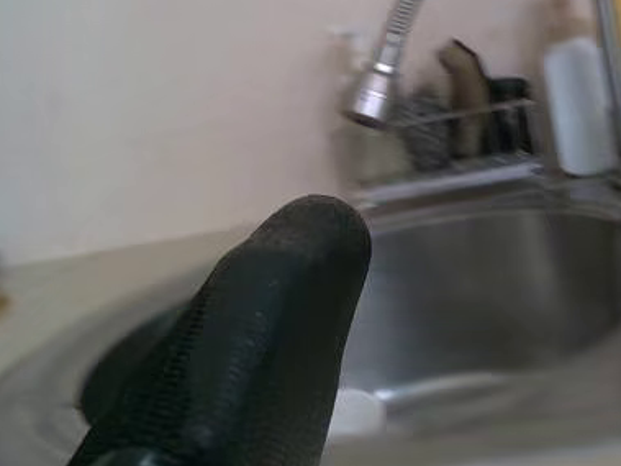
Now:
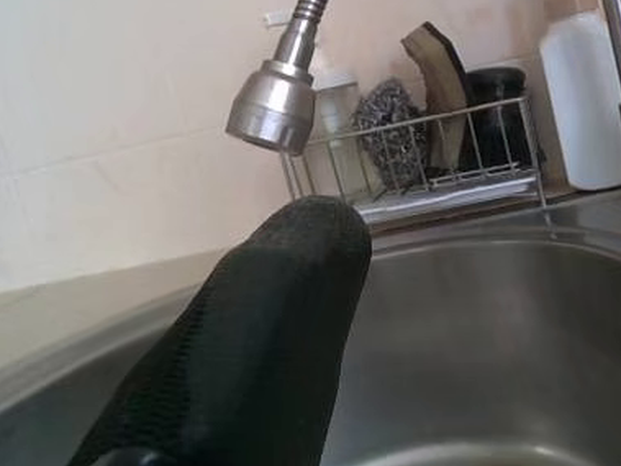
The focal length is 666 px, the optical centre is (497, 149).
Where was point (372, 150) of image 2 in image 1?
[408, 139]
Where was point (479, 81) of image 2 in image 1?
[495, 87]
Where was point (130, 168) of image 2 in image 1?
[189, 151]
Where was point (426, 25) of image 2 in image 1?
[456, 41]
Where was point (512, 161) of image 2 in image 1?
[519, 151]
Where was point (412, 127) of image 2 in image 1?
[442, 121]
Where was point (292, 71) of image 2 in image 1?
[388, 74]
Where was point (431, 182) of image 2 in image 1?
[455, 166]
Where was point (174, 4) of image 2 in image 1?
[237, 15]
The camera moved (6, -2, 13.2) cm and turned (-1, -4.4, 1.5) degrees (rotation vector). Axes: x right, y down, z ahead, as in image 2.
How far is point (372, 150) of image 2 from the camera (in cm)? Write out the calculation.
Same point in image 1: (408, 139)
Lens distortion: small
With the camera's turn undone = (408, 139) rotated by (1, 4.4, -1.5) degrees = (459, 129)
Shift in x = 459 - 372 = 87 px
Pixels from centre = 459 - 497 = -38 px
Depth = (focal length * move right - pixels from centre * move ahead) / shift = (666 * 6 - (-38) * 13.2) / 87 = (3996 - (-501.6)) / 87 = 4497.6 / 87 = 51.7 cm
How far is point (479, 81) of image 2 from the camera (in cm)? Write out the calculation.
Same point in image 1: (495, 87)
Lens distortion: small
With the camera's turn undone = (495, 87) rotated by (1, 4.4, -1.5) degrees = (544, 74)
Shift in x = 544 - 479 = 65 px
Pixels from centre = 544 - 497 = 47 px
Depth = (focal length * move right - pixels from centre * move ahead) / shift = (666 * 6 - 47 * 13.2) / 65 = (3996 - 620.4) / 65 = 3375.6 / 65 = 51.9 cm
